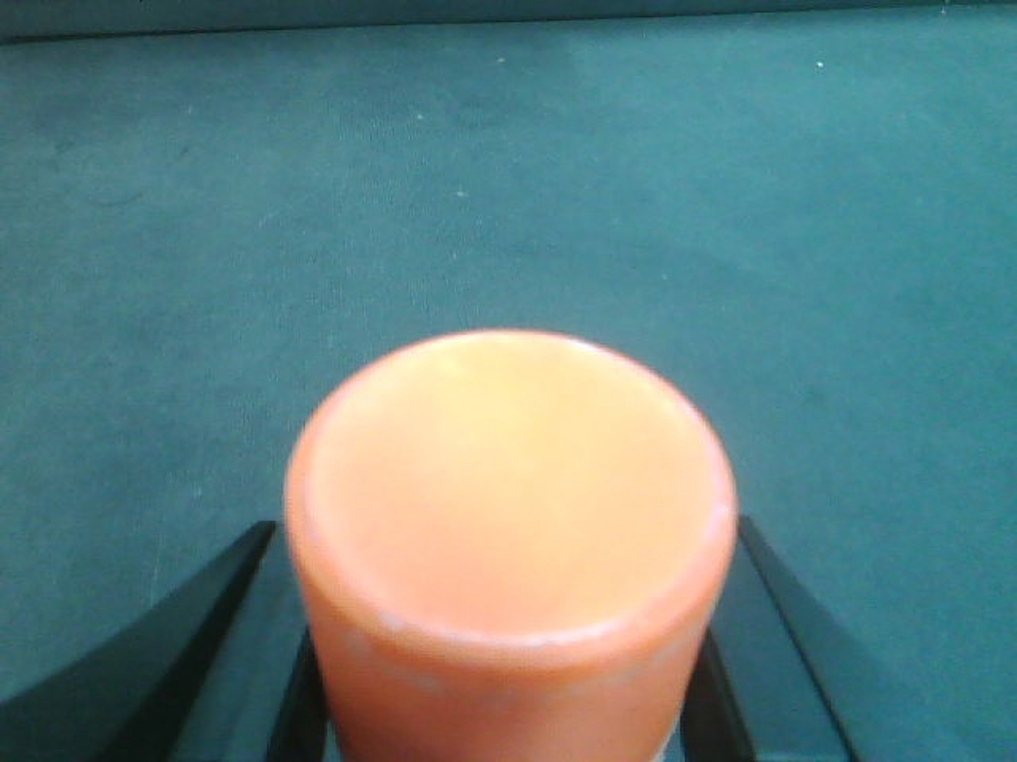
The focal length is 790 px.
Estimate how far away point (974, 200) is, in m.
0.655
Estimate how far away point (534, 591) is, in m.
0.074
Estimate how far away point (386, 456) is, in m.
0.086
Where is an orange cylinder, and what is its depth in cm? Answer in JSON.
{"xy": [510, 499], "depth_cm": 8.2}
